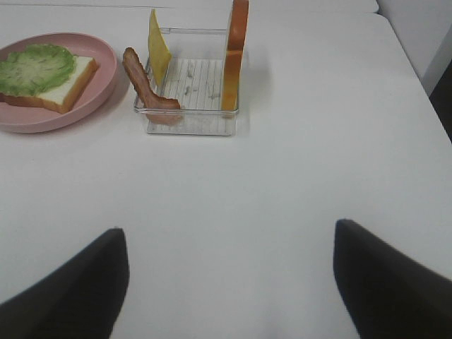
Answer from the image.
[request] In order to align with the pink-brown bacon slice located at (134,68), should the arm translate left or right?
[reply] left
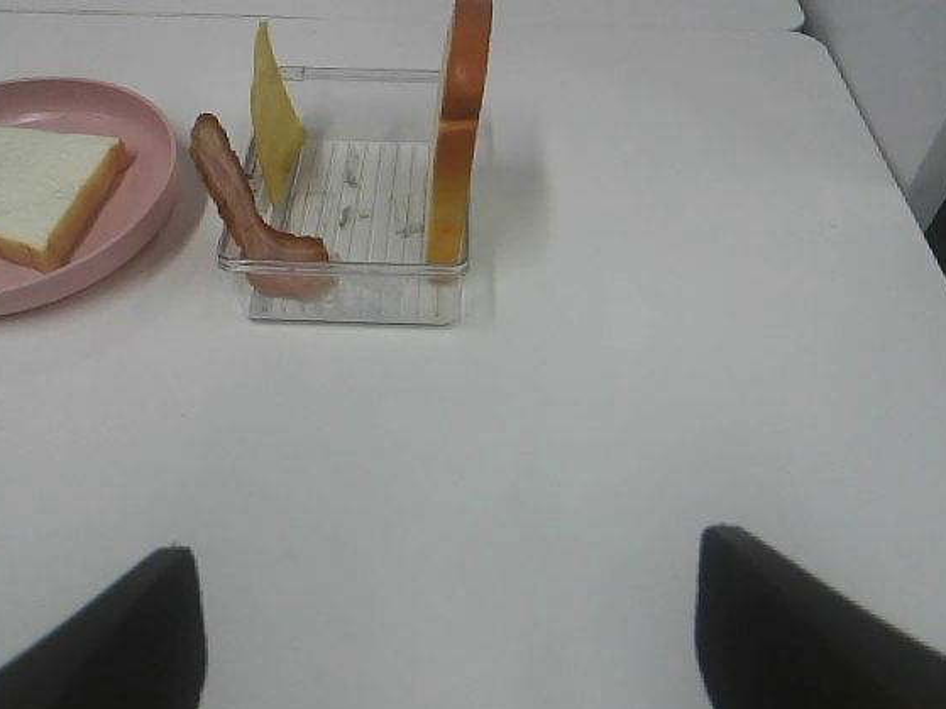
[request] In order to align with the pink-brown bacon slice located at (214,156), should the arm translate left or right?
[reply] left
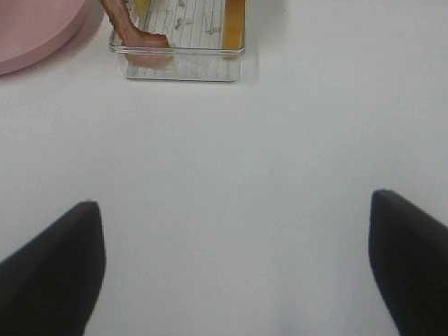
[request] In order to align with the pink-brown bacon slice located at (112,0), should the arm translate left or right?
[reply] left
